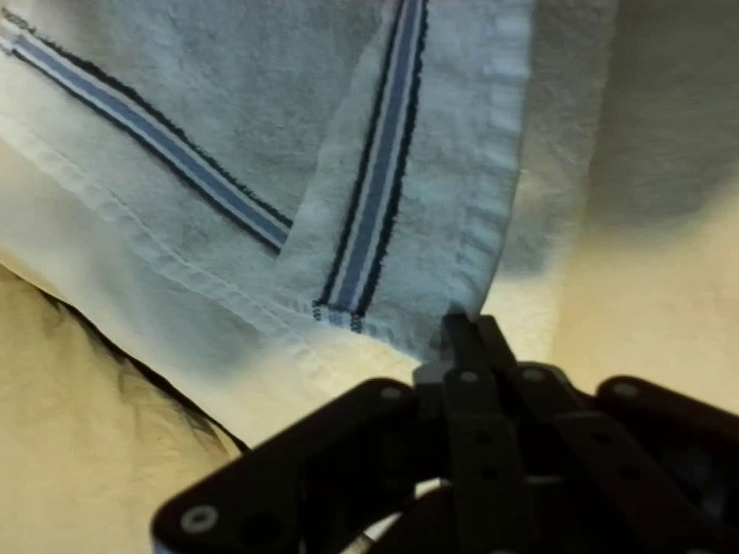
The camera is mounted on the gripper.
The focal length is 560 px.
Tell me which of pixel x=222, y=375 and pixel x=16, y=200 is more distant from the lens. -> Pixel x=222, y=375.
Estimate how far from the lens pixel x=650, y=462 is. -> 9.1 centimetres.
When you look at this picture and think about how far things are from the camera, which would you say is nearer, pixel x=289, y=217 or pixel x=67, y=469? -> Pixel x=289, y=217.
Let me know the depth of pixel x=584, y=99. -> 21.4 centimetres.
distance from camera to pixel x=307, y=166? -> 21.2 centimetres.
